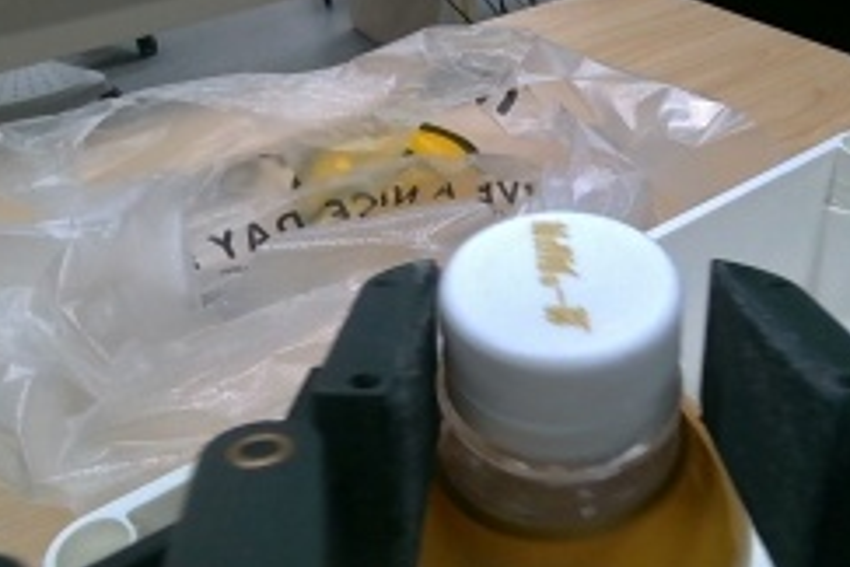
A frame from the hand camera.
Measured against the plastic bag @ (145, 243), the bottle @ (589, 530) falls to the right in the image.
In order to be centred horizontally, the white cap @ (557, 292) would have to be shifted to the left.
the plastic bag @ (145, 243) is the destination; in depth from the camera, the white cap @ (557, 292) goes farther
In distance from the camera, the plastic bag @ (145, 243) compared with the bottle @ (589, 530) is farther.
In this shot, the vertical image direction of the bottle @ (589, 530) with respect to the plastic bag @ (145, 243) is down.
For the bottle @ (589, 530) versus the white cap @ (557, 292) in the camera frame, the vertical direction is down.
